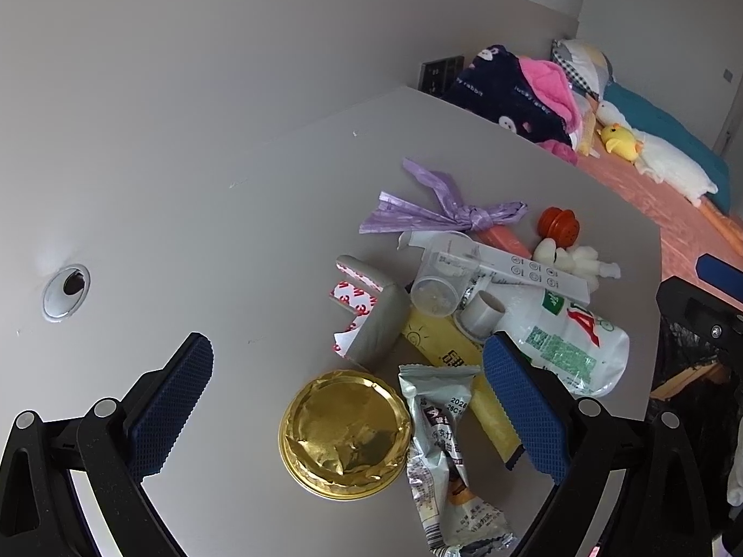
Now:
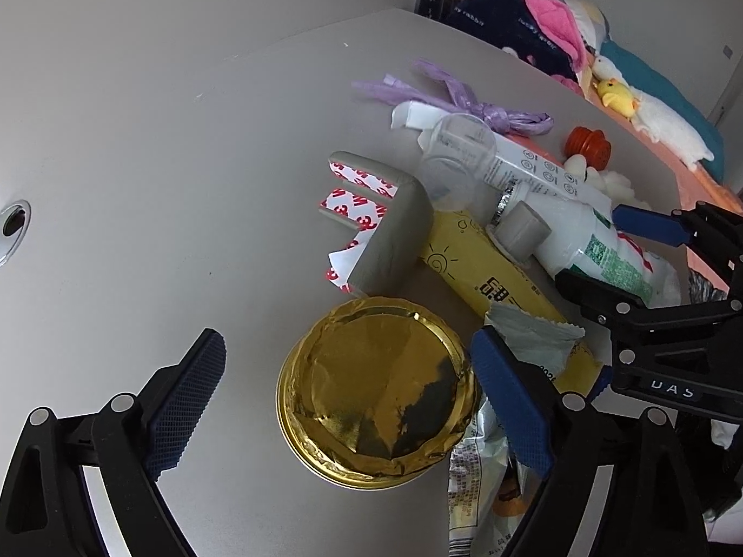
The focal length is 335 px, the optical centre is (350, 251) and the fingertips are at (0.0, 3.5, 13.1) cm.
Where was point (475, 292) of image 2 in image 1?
[438, 360]
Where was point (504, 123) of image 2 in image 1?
[487, 223]
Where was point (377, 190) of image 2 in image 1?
[371, 286]
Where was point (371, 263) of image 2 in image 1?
[362, 342]
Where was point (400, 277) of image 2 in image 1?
[384, 350]
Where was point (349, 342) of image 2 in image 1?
[329, 396]
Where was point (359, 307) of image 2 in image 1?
[337, 376]
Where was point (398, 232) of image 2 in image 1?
[382, 321]
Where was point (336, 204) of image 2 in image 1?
[341, 294]
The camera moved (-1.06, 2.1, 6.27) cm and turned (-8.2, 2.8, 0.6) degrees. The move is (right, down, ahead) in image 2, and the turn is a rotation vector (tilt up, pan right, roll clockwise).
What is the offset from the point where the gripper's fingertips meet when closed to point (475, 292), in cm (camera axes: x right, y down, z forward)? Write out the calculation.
Same point in image 1: (438, 360)
Lens distortion: small
Without the rotation = (438, 360) rotated by (8.2, -2.8, -0.6) degrees = (419, 307)
Disparity in x = 419 - 475 = -56 px
Pixels from centre = 419 - 350 = 69 px
Depth = (focal length * move right - pixels from centre * move ahead) / disparity = (335 * (-1.06) - 69 * 6.27) / (-56) = (-355.1 - 432.63) / (-56) = -787.73 / (-56) = 14.1 cm
Right of the camera ≈ 5.5 cm
Down from the camera ≈ 1.8 cm
Offset = (right, down, depth) - fingertips = (5.5, 1.8, 14.1) - (0.0, 3.5, 13.1) = (5.5, -1.7, 1.0) cm
Between the fingers? no
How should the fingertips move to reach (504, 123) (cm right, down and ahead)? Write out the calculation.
Same point in image 1: (487, 223)
Lens distortion: too large to triangulate
Estimated depth ≈ 20.9 cm
Right of the camera ≈ 11.0 cm
Down from the camera ≈ -9.2 cm
Offset = (right, down, depth) - fingertips = (11.0, -9.2, 20.9) - (0.0, 3.5, 13.1) = (11.0, -12.7, 7.8) cm
Between the fingers? no
